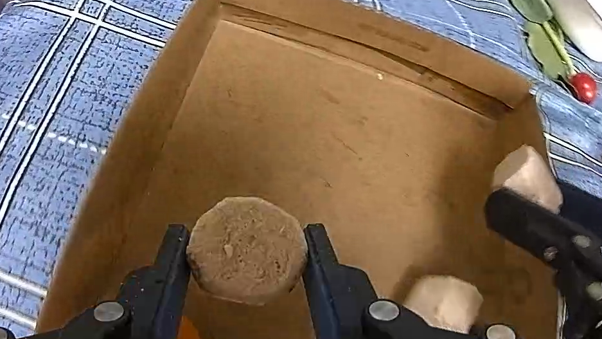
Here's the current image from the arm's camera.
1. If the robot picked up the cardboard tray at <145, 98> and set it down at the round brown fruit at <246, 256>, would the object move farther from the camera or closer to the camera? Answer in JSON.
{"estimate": "closer"}
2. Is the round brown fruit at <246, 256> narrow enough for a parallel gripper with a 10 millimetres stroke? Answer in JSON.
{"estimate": false}
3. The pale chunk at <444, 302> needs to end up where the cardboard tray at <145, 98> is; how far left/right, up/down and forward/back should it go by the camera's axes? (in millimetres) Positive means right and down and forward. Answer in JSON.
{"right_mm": -119, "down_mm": -81, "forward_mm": 21}
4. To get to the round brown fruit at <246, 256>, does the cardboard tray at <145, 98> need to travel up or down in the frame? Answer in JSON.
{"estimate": "down"}
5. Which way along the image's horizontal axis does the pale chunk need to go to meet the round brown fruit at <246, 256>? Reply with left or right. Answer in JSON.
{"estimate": "left"}
